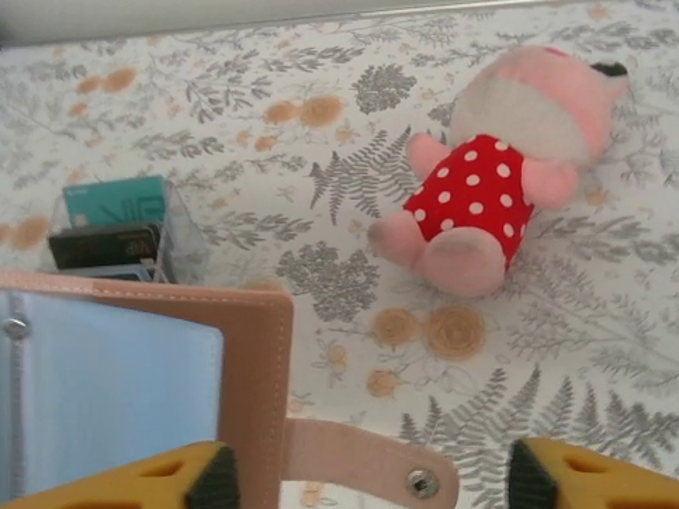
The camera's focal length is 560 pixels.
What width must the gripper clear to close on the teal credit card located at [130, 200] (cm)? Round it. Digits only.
3
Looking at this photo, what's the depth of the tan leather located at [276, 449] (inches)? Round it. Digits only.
6
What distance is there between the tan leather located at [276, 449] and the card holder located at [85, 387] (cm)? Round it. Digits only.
5
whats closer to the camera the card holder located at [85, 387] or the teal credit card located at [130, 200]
card holder
